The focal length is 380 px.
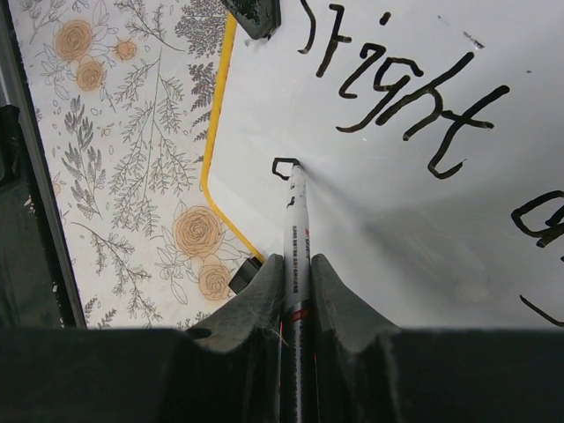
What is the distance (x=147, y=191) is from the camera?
0.312 metres

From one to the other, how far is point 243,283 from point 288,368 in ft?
0.500

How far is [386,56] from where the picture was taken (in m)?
0.126

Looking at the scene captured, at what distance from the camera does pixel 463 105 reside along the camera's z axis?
0.381 ft

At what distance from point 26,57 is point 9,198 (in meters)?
0.132

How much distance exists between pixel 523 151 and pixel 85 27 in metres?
0.376

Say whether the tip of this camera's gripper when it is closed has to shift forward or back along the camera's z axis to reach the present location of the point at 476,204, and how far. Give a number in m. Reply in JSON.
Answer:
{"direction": "back", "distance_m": 0.020}

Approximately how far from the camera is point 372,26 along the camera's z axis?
0.410 ft

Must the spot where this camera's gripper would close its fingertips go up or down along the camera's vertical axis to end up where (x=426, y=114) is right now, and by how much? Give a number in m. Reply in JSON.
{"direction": "up", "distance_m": 0.053}

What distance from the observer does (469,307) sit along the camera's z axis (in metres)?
0.152

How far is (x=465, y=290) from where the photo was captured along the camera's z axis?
150mm

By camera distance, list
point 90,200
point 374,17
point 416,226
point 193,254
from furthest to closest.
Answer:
point 90,200 > point 193,254 > point 416,226 > point 374,17

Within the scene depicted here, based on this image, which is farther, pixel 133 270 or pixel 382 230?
pixel 133 270

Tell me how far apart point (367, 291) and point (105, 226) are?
0.226 metres

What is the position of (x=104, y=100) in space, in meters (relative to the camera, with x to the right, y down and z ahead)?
(-0.152, -0.096, 0.334)

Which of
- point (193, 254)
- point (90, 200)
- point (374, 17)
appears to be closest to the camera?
point (374, 17)

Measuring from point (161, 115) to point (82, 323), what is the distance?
7.10 inches

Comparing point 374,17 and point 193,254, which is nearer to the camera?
point 374,17

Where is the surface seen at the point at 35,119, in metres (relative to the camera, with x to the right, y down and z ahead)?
(-0.221, -0.083, 0.351)

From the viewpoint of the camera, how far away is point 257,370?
0.062 metres

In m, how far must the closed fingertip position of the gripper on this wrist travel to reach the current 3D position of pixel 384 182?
0.047

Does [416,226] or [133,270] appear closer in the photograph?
[416,226]

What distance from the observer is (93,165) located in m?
0.328

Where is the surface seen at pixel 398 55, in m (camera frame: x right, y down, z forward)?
(0.038, -0.051, 0.123)

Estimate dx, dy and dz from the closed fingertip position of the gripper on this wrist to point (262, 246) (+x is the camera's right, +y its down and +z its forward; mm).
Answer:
(-19, 3, 103)

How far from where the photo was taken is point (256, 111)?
0.188 metres
